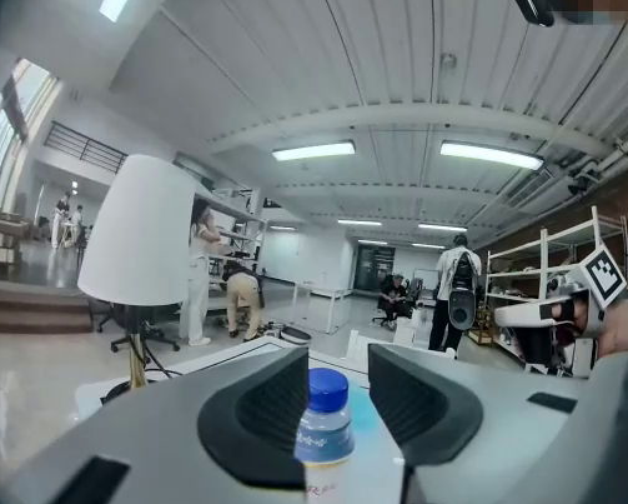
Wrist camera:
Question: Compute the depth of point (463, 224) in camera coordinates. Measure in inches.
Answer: around 169.4 inches

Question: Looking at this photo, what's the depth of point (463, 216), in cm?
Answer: around 390.4 centimetres

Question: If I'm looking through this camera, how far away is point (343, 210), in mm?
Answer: around 5508 millimetres

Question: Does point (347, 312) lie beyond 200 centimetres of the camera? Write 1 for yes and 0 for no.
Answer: 1

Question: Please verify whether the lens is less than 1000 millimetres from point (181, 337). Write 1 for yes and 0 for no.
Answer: 0

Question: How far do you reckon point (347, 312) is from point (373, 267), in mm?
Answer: around 1636 millimetres

